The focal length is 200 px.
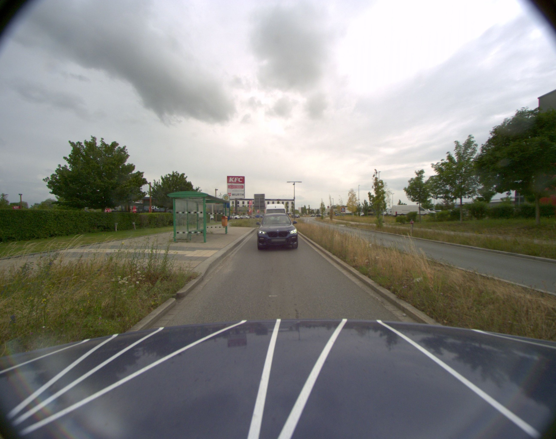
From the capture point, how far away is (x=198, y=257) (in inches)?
278

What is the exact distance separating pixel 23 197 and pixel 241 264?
210 feet

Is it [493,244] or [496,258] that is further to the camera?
[493,244]

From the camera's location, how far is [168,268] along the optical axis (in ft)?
15.1

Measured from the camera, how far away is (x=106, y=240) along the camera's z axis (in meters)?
10.3

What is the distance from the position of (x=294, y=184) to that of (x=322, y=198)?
1703 cm

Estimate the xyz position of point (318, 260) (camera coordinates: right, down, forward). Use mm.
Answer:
(1423, 1414, 7037)

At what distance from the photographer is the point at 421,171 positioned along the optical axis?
23.3m

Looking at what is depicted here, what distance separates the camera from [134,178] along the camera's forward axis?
14009 mm

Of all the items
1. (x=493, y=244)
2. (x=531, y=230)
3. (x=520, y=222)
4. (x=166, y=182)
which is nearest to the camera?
(x=493, y=244)

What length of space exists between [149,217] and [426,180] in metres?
29.8

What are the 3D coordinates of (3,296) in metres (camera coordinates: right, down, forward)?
(-3.71, 1.00, 2.63)

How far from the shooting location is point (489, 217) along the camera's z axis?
20.8 metres

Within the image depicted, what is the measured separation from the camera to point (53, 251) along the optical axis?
7.36 metres

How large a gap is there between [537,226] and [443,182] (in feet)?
25.7

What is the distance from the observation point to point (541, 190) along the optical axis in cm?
1311

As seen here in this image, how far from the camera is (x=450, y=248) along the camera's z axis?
9.96 meters

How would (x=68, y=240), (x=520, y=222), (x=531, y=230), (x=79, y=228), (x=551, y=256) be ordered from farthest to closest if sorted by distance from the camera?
(x=520, y=222) → (x=531, y=230) → (x=79, y=228) → (x=68, y=240) → (x=551, y=256)

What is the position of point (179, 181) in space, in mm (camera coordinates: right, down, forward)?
(-11414, -4646, 22367)

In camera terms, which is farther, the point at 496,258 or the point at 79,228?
the point at 79,228

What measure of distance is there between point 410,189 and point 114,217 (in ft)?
96.2

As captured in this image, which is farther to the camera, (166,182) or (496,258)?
(166,182)

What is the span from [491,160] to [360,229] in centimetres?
1081
